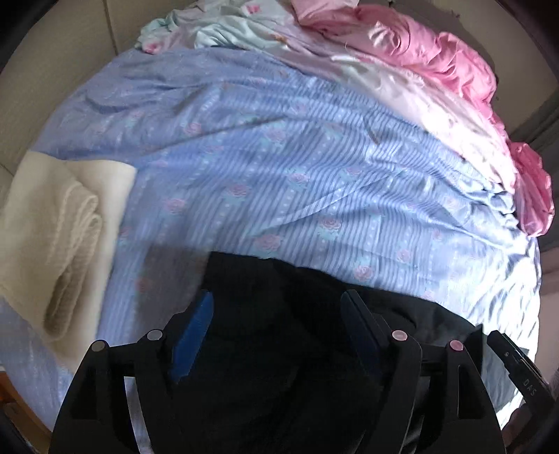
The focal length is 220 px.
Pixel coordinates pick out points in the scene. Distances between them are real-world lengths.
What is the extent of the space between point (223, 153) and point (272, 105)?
8.2 centimetres

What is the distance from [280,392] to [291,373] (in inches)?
0.80

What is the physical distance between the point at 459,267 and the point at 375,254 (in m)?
0.16

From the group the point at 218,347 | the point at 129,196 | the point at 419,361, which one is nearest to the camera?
the point at 419,361

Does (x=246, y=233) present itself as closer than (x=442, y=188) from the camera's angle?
Yes

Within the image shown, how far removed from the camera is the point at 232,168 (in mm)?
214

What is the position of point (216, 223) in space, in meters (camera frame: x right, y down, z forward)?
(-0.057, -0.013, 0.197)

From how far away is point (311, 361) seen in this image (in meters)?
0.16

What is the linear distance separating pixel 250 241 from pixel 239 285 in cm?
4.2

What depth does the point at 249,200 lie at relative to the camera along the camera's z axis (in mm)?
209

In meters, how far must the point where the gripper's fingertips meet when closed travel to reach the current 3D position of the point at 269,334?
0.06

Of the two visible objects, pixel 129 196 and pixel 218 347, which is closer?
pixel 218 347

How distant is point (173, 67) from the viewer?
26.2 cm

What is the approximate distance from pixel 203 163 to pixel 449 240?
33.7 centimetres

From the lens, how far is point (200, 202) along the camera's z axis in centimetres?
19.9

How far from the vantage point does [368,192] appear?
9.27 inches

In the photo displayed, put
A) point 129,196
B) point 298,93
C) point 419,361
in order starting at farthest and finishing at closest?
point 298,93 > point 129,196 > point 419,361

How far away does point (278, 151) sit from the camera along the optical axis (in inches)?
8.42

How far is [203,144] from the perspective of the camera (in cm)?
20.3

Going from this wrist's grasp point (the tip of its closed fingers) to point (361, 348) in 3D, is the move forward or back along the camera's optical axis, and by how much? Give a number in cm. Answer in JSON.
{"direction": "back", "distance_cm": 4.9}

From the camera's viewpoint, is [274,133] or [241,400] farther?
[274,133]

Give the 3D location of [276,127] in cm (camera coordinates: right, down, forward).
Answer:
(0.0, -11.4, 20.3)

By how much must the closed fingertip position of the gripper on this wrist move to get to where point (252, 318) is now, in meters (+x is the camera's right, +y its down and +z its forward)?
(-0.020, 0.034, 0.042)

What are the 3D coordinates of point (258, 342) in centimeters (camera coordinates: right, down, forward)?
(-1.6, 9.0, 16.9)

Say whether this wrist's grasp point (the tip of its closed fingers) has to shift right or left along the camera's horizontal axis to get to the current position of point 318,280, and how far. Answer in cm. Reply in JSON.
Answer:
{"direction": "right", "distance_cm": 3.8}

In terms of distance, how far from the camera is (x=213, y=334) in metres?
0.17

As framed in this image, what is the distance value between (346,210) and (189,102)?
227 mm
